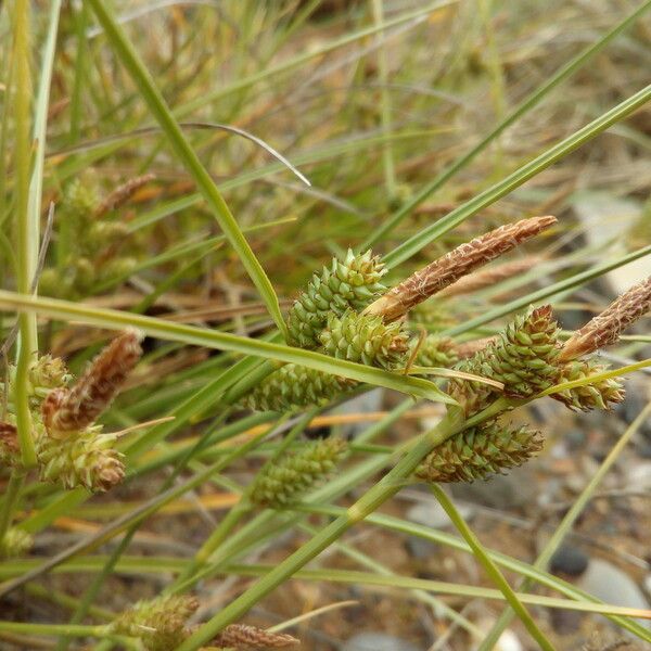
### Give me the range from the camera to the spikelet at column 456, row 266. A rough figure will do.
Roughly 14 centimeters.

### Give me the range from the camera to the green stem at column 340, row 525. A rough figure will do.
Roughly 14 centimeters.

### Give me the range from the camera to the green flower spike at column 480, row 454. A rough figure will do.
Roughly 14 centimeters.

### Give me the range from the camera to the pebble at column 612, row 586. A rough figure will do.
Roughly 26 centimeters.

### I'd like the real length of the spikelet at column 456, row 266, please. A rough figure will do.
Roughly 2 centimeters.

